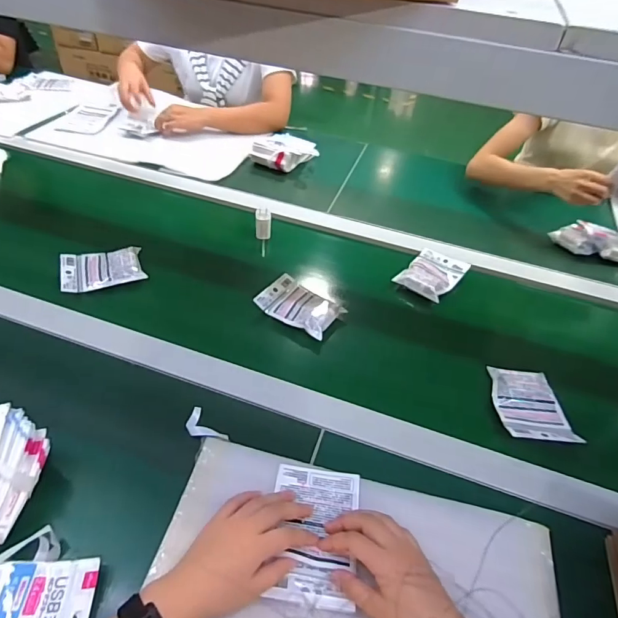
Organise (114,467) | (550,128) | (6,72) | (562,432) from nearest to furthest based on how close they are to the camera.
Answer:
(114,467)
(562,432)
(550,128)
(6,72)

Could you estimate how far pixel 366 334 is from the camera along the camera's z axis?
0.837 m

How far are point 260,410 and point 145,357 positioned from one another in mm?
197

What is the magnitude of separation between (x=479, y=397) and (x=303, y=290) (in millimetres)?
333

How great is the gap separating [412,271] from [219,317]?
39.0 centimetres

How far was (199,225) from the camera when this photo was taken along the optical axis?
1361 millimetres

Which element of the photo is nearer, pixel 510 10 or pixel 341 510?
pixel 510 10

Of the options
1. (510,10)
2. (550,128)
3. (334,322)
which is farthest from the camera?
(550,128)

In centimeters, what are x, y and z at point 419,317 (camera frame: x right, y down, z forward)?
(20.6, 1.7, 81.1)

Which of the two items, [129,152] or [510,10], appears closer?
[510,10]

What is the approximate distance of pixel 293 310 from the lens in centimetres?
71.4

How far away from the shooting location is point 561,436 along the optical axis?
581 mm

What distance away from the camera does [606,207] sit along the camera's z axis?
40.74 inches

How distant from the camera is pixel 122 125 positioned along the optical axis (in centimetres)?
109.6

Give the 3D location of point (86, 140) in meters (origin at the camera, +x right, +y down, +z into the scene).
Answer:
(-0.556, -0.420, 1.070)

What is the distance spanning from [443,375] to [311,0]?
1.961 feet

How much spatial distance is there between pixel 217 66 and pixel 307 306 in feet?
2.915

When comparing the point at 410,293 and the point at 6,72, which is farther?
the point at 6,72

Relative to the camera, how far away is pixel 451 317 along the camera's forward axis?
2.618 ft

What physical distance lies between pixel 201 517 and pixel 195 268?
504 mm

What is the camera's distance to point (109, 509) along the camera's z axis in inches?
19.36

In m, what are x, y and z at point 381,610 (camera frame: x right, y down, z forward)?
(0.067, 0.282, 0.405)

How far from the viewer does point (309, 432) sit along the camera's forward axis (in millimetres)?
570
